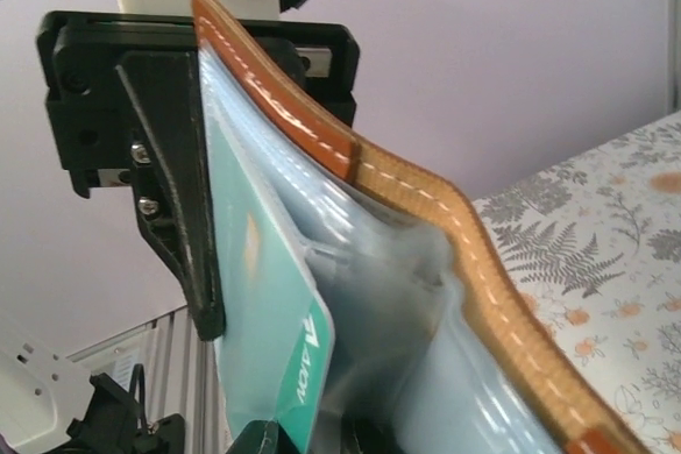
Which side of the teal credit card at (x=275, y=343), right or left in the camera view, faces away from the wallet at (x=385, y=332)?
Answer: left
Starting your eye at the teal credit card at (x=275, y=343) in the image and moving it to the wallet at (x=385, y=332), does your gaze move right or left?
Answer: right
